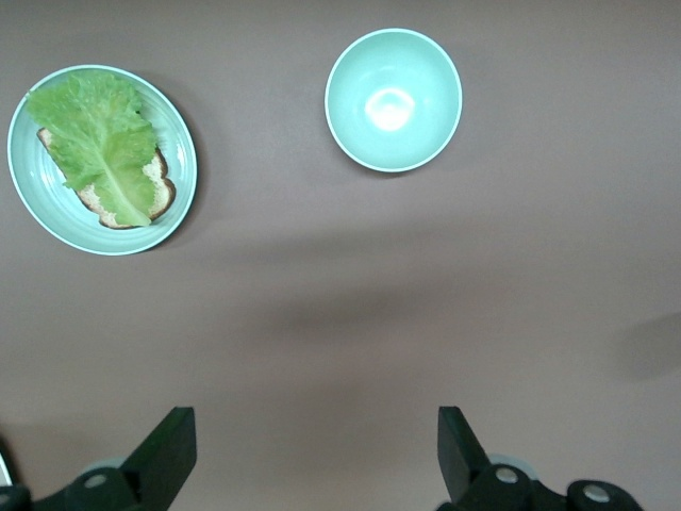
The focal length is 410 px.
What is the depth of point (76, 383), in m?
0.519
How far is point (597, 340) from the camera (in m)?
0.517
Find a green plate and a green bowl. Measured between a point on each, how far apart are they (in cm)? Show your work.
Green plate: pixel (53, 204), depth ≈ 46.0 cm
Green bowl: pixel (394, 85), depth ≈ 44.0 cm
Difference across the image ≈ 40.0 cm
Depth difference = 46.0 − 44.0 = 2.0 cm
Distance = √(difference across the image² + depth difference²) = √(40.0² + 2.0²) = 40.0 cm
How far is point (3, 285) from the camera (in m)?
0.492
